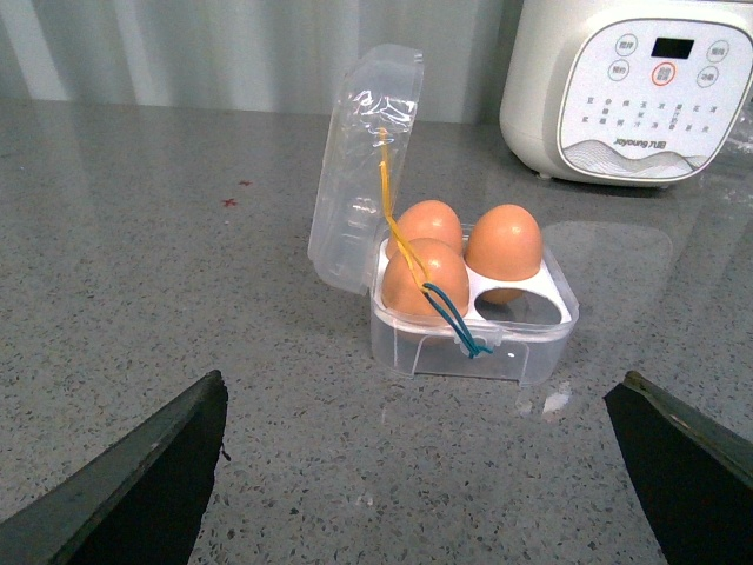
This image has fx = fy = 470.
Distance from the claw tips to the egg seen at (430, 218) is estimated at 162mm.
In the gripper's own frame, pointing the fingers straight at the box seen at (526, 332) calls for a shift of 59mm right and 53mm down.
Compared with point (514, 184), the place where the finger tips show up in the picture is lower.
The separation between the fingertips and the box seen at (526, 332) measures 125mm.
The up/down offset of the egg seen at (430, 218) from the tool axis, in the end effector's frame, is 23mm down.
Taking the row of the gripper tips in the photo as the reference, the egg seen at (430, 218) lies above it.
